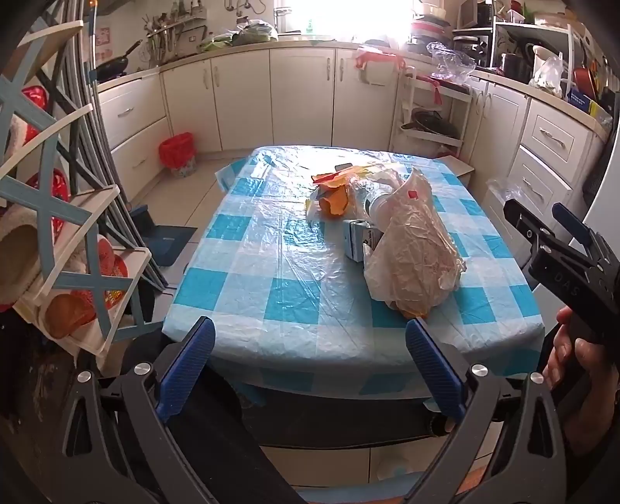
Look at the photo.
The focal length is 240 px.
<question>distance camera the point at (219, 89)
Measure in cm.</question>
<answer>113.3 cm from the camera.</answer>
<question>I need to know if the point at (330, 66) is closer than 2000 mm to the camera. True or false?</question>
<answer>True.</answer>
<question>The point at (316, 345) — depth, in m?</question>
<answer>Approximately 0.217 m.</answer>
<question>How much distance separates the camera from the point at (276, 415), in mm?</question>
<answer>About 499 mm.</answer>
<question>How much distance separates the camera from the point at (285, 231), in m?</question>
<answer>Close to 0.335 m.</answer>
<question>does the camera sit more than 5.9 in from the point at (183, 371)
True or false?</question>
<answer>False.</answer>
